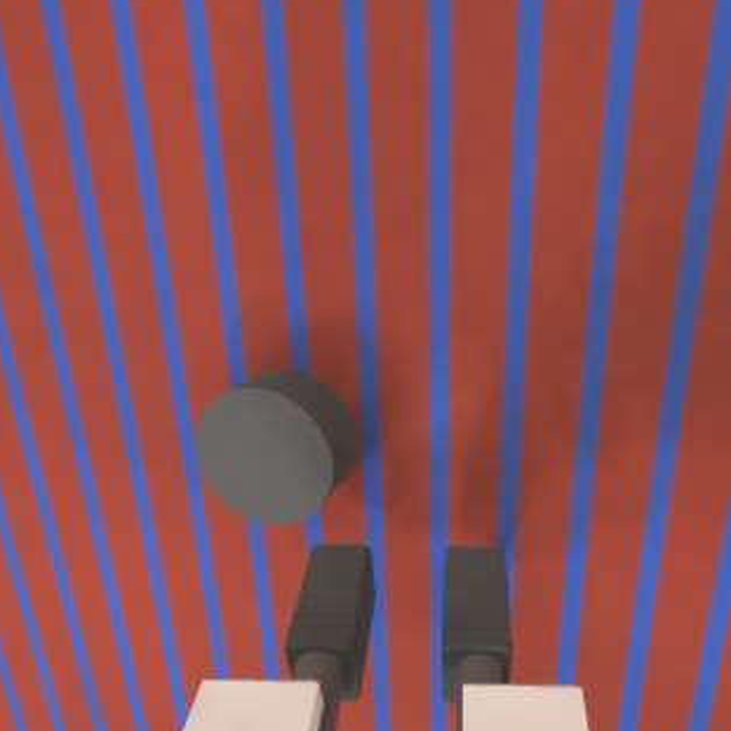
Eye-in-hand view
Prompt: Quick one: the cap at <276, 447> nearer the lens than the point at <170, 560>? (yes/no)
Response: Yes.

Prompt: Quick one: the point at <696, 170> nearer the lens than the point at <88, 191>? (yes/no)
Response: Yes.

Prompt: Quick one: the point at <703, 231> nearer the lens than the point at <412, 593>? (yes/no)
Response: Yes.

